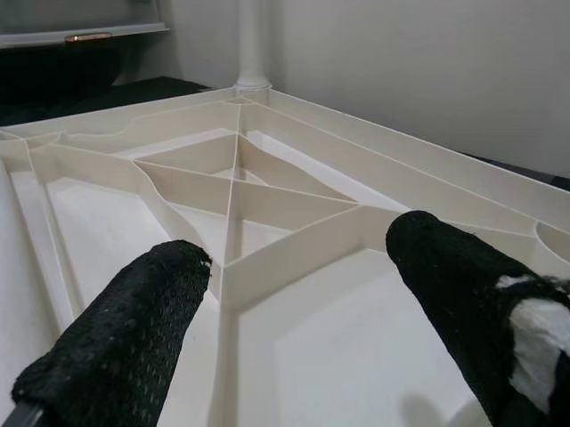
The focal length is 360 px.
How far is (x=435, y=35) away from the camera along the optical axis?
40.9 centimetres

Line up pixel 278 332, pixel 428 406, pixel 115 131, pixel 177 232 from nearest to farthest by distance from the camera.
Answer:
pixel 428 406
pixel 278 332
pixel 177 232
pixel 115 131

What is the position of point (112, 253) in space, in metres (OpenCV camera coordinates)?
(-0.117, 0.027, 0.236)

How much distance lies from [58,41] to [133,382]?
64.2 cm

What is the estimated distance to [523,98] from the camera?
38.4 centimetres

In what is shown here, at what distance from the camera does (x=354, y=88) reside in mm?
490

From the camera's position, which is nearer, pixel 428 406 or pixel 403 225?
pixel 403 225

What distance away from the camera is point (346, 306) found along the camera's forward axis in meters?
0.20

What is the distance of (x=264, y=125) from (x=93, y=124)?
0.627 ft

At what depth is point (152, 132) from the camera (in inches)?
15.82

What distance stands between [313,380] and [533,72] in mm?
384

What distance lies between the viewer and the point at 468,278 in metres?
0.07

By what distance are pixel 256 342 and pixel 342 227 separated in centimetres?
8.6

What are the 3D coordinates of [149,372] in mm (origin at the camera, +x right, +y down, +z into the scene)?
(-26, 30, 66)

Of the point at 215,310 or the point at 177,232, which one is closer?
the point at 215,310

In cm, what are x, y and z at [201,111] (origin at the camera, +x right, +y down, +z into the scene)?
(-10.6, -11.9, 43.0)

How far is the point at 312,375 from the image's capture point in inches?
6.48

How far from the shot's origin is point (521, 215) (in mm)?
229

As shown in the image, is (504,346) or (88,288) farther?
(88,288)

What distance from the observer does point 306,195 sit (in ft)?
0.80

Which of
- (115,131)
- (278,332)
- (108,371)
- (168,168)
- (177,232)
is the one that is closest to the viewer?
(108,371)

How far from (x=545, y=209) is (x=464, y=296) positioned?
21.8 cm

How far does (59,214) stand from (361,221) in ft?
0.75
